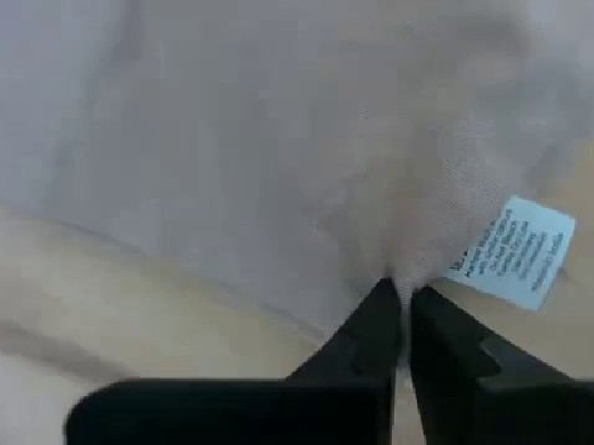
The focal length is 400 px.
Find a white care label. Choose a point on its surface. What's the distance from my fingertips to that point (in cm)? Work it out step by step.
Where the fingertips would meet: at (397, 292), depth ≈ 10.9 cm
White care label: at (510, 265), depth ≈ 11.2 cm
Ahead = object depth - fingertip depth = 11.2 - 10.9 = 0.3 cm
Right of the fingertips ≈ 3.2 cm
Down from the fingertips ≈ -0.7 cm
Total distance = √(ahead² + right² + down²) = √(0.3² + 3.2² + (-0.7)²) = 3.3 cm
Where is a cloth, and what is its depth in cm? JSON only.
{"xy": [292, 141], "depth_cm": 10.3}
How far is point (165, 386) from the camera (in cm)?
3.4
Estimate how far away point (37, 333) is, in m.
0.116
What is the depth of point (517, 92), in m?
0.101
